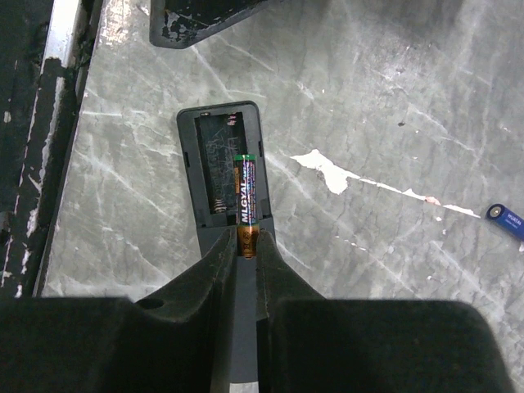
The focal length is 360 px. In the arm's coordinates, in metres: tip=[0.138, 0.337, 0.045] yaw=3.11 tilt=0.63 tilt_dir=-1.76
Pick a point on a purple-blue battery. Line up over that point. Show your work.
Purple-blue battery: pixel (499, 214)
Where the gripper would land: (242, 216)
Offset right in the picture ≈ 0.141 m
Offset up in the picture ≈ -0.005 m
Picture right, in the arm's axes = (cos(yaw), sin(yaw)) = (cos(3.11), sin(3.11)) = (-1.000, 0.032)
Picture up, in the arm's axes = (-sin(yaw), cos(yaw)) = (-0.032, -1.000)
Move = offset right · picture right + offset up · picture up = 0.141 · (-1.000, 0.032) + (-0.005) · (-0.032, -1.000) = (-0.141, 0.010) m
Target = tip + move = (0.138, 0.337) + (-0.141, 0.010) = (-0.003, 0.347) m
Length of the move = √((-0.141)² + 0.010²) = 0.141 m
Lined up before moving (within 0.02 m)? 0.141 ≥ 0.02, so no
